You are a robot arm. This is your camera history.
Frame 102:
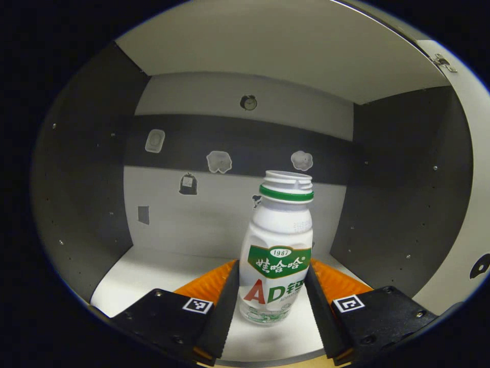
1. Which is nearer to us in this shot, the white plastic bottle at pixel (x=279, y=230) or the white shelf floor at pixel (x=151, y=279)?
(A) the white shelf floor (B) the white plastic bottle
(B) the white plastic bottle
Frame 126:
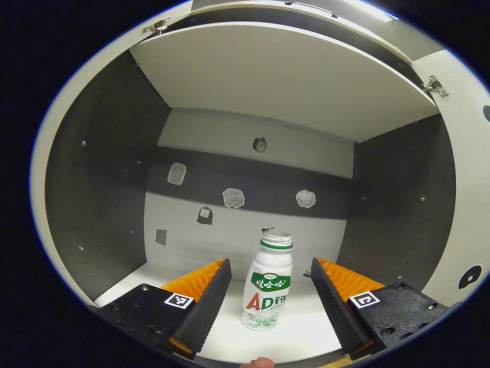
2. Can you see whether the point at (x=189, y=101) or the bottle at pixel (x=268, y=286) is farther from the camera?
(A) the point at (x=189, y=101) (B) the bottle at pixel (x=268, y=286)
(A) the point at (x=189, y=101)
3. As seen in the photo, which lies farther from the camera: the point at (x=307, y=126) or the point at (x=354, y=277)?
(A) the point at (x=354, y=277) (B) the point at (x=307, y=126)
(B) the point at (x=307, y=126)
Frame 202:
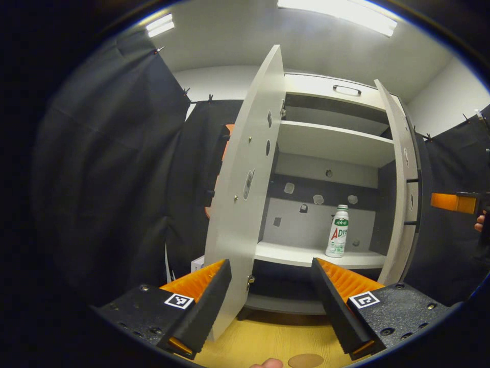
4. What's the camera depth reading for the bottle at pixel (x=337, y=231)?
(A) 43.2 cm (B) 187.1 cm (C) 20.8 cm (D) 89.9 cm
(A) 43.2 cm
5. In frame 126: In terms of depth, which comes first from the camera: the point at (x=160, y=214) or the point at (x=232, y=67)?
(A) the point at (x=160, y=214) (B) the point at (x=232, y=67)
(B) the point at (x=232, y=67)
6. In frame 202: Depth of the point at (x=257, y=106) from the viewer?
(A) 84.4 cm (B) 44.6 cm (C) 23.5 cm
(C) 23.5 cm
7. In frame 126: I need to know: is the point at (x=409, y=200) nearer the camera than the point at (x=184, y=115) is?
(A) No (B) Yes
(B) Yes
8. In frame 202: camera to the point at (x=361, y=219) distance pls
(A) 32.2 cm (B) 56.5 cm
(B) 56.5 cm
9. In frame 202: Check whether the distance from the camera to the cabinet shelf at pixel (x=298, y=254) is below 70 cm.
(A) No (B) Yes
(B) Yes
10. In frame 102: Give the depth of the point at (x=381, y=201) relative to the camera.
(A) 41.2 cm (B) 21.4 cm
(B) 21.4 cm
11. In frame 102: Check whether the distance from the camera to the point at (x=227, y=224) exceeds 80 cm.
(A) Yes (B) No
(B) No
